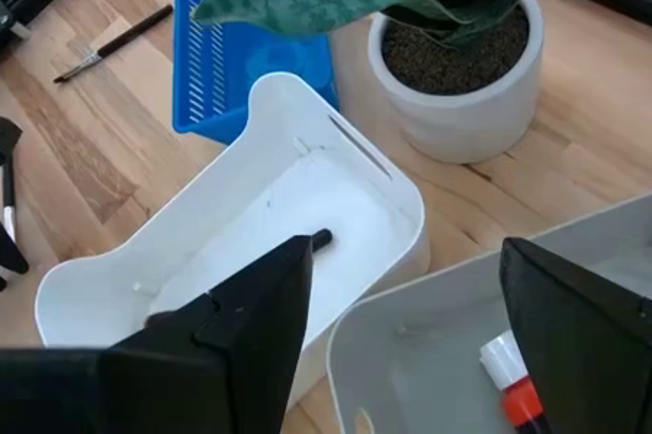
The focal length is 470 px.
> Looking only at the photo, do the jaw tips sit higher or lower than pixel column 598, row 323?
higher
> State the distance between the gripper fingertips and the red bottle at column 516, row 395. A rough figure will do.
15cm
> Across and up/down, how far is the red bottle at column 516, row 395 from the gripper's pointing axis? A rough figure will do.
right by 6cm, down by 12cm
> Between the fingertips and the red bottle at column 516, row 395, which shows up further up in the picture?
the fingertips
